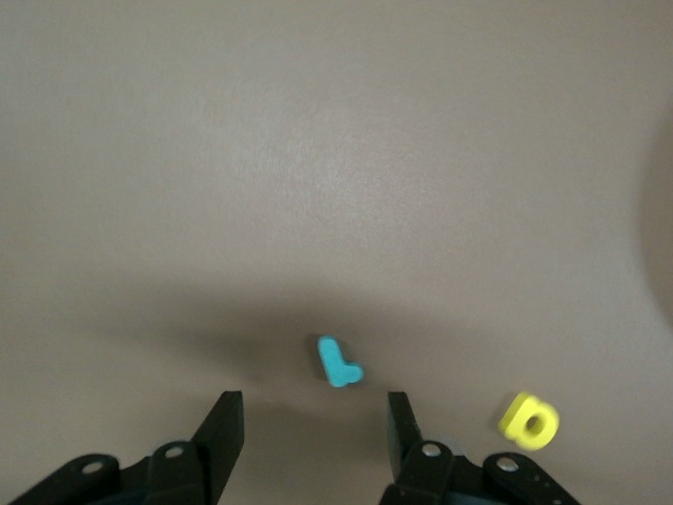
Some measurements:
The distance between the lens and the spot at [126, 69] is 0.196 meters.
The distance from the camera to the spot at [155, 371] is 0.202 meters.
Of the pair the spot at [311, 167] and the spot at [66, 477], the one farther out is the spot at [311, 167].
From where the picture was taken, the spot at [597, 293] is about 0.218 meters away.
The direct distance between the spot at [347, 308] and the spot at [597, 293] works out to 0.136 meters.
The distance from the camera to the spot at [347, 308] is 0.208 meters.
